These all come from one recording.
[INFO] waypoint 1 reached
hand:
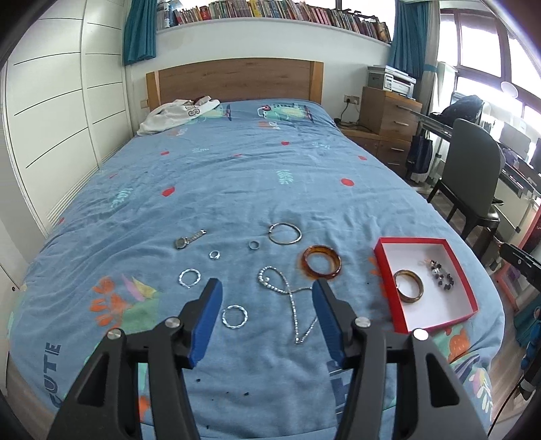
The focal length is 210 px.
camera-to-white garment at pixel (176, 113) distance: 1.195 metres.
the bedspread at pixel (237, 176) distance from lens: 0.614 metres.
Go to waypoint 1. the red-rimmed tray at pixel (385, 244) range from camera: 0.385 metres.
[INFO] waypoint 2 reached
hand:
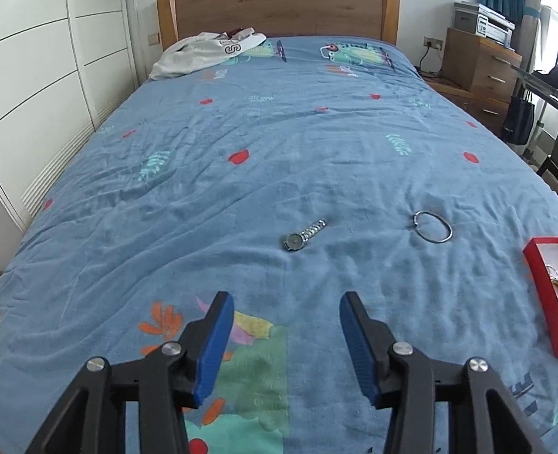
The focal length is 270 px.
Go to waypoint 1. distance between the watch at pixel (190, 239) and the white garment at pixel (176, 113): 1.231 metres.
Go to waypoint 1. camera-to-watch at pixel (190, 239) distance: 0.414 metres.
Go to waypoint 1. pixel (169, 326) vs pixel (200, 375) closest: Pixel (169, 326).
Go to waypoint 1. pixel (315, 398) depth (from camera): 0.204 metres.
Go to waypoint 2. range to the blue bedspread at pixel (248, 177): 0.441 metres.
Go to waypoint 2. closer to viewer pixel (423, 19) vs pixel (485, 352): Pixel (485, 352).
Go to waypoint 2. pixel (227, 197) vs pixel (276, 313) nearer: Pixel (276, 313).
